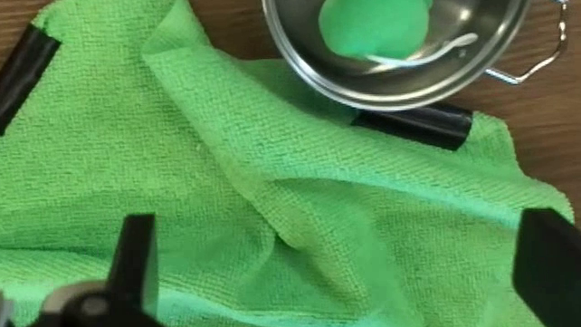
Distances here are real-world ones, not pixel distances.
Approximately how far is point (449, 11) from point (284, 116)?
0.260ft

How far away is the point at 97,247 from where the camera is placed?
303 millimetres

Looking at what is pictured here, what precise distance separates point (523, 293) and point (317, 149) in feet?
0.433

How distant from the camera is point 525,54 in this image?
30.1 cm

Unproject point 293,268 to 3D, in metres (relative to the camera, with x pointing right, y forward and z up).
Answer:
(0.001, 0.311, -0.049)

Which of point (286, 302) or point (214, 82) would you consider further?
point (286, 302)

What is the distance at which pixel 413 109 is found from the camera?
0.968 feet

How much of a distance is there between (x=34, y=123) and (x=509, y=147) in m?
0.211

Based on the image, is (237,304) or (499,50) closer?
(499,50)

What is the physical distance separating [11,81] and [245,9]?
102mm

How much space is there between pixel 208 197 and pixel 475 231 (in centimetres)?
12.7

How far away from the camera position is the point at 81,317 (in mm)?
107

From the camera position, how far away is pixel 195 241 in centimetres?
30.4

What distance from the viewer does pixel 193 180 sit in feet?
0.982

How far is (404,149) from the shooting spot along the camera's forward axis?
0.975 feet

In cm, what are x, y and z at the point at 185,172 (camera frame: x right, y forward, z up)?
(-4.8, 29.8, -0.4)

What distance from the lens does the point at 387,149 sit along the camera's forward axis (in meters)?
0.293

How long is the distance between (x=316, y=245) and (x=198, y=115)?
3.31 inches

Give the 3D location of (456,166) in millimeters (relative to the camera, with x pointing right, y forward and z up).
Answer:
(73, 305, -1)

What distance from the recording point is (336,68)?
0.896 ft

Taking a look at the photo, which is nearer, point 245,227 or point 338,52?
point 338,52
